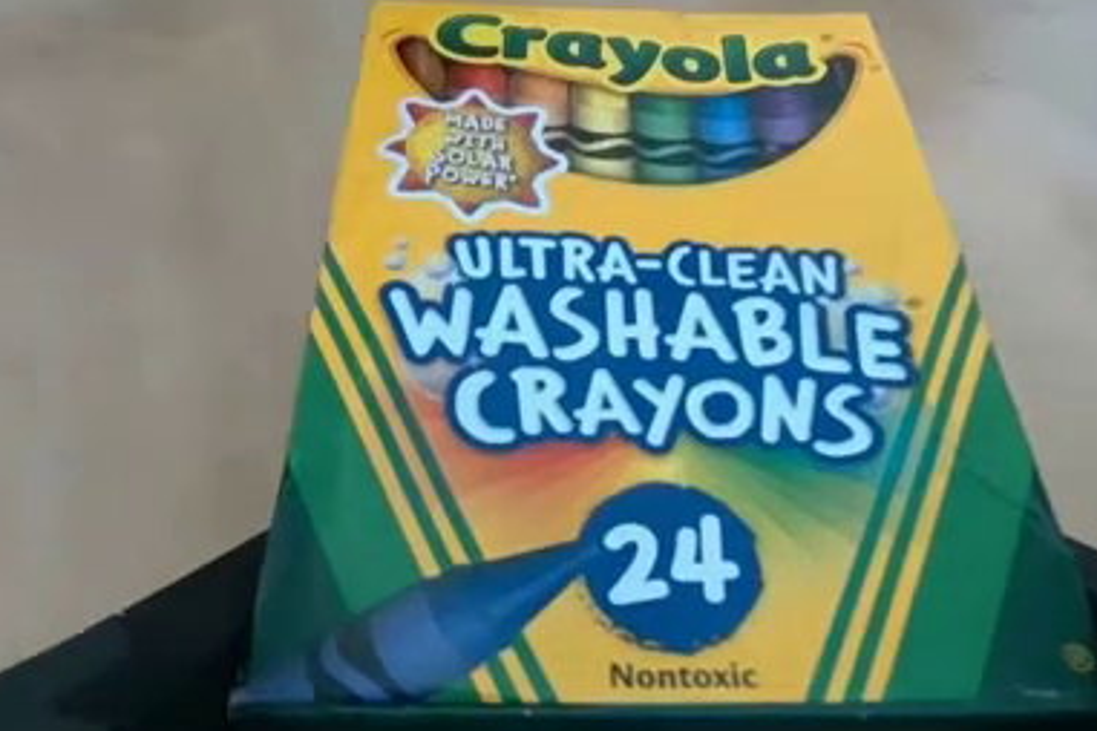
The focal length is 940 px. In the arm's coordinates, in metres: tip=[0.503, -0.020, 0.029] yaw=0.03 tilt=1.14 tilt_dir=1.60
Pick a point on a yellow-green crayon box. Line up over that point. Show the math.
Yellow-green crayon box: at (675, 611)
Where the gripper would land: (638, 531)
Error right in the picture ≈ 0.000 m
Error up in the picture ≈ -0.024 m
Picture right, in the arm's axes = (cos(yaw), sin(yaw)) = (cos(0.03), sin(0.03)) = (1.000, 0.030)
Picture up, in the arm's axes = (-sin(yaw), cos(yaw)) = (-0.030, 1.000)
Move = error right × picture right + error up × picture up = 0.000 × (1.000, 0.030) + (-0.024) × (-0.030, 1.000) = (0.001, -0.024) m
New position = tip + move = (0.503, -0.020) + (0.001, -0.024) = (0.504, -0.044) m
Distance to move = √(0.001² + (-0.024)²) = 0.024 m
Lined up before the move (within 0.02 m)? 0.024 ≥ 0.02, so no
